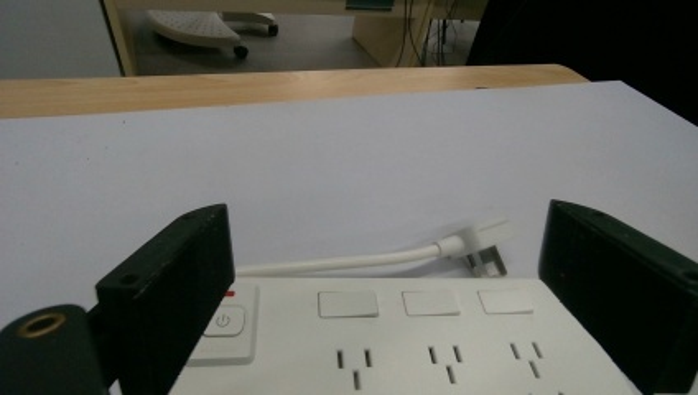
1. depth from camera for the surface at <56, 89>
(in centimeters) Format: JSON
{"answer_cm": 32.5}
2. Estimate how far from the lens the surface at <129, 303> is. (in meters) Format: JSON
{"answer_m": 0.060}
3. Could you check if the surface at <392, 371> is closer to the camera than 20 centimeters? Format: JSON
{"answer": true}
